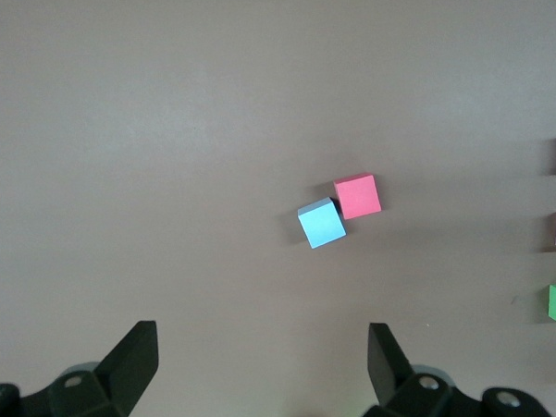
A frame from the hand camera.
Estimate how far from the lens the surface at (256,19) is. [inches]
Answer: I'd estimate 23.0in.
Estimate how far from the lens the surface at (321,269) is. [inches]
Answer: I'd estimate 25.7in.
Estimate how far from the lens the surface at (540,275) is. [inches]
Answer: I'd estimate 25.1in.
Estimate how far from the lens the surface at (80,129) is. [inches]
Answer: I'd estimate 24.7in.
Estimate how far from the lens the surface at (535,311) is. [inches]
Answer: I'd estimate 25.6in.
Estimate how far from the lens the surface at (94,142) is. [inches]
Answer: I'd estimate 24.8in.
